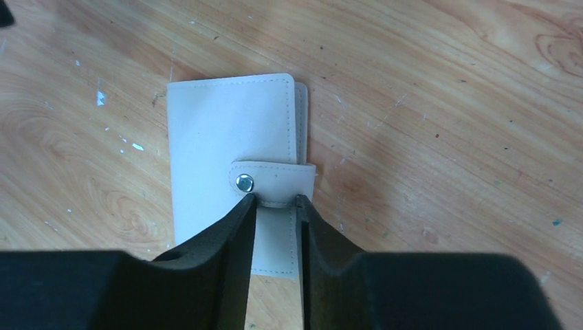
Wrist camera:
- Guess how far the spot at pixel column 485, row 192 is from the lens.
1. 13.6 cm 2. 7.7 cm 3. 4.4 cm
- 1
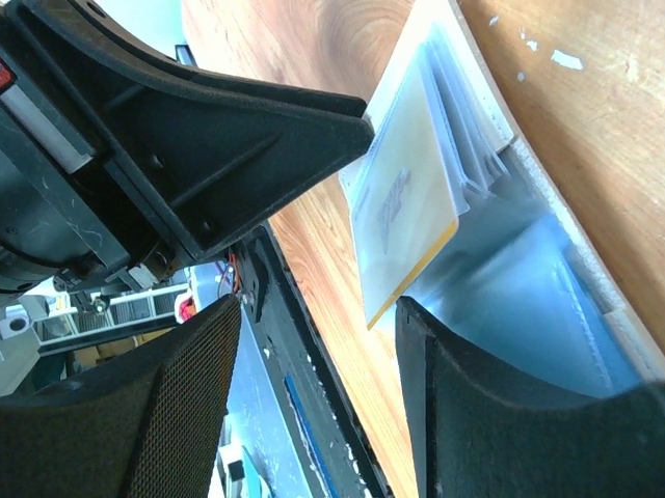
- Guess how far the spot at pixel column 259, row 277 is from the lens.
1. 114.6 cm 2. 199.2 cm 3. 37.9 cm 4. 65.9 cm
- 3
